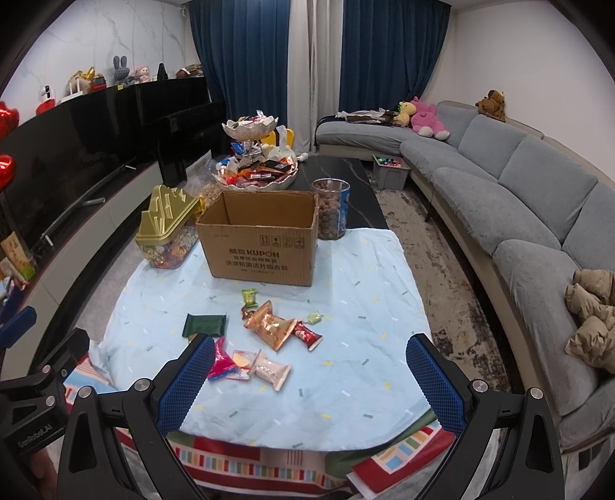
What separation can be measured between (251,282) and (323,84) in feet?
8.563

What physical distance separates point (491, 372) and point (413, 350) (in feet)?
3.218

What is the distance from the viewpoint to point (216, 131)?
6.661 ft

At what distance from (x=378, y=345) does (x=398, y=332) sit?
0.050 m

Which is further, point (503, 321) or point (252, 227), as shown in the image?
point (503, 321)

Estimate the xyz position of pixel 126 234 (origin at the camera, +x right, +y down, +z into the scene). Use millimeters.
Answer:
(-1292, -210, 1279)

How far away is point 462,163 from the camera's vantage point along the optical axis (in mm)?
1339

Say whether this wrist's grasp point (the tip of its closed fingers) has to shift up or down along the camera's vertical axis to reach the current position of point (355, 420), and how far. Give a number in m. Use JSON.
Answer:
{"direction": "down", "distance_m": 0.200}

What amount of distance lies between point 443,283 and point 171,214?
1.163 m

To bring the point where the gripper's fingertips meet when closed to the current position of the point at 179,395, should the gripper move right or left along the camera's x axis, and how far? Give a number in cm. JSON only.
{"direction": "left", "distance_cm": 5.1}

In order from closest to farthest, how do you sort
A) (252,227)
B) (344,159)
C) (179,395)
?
1. (179,395)
2. (252,227)
3. (344,159)

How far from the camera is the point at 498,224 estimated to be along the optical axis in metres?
0.734

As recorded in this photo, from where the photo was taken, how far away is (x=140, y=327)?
406 millimetres

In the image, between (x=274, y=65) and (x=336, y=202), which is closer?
(x=336, y=202)

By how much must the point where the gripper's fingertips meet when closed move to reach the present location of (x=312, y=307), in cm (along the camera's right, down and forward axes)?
(0.2, 4.8, 33.4)

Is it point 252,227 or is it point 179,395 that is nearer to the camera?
point 179,395

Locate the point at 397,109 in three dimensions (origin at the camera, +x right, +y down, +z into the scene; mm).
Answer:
(1008, -1808, 2196)

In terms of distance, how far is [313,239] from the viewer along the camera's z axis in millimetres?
427

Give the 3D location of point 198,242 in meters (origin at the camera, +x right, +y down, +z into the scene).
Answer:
(-0.322, -0.065, 0.621)

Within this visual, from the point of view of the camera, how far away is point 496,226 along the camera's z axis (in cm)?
73.5

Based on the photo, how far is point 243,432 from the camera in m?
0.281

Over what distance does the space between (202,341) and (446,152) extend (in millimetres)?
2026

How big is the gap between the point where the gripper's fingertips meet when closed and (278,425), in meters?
0.266

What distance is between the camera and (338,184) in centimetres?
59.9

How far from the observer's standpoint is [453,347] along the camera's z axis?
79.0 centimetres

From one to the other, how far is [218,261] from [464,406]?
1.617 ft

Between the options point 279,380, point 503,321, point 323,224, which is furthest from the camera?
point 503,321
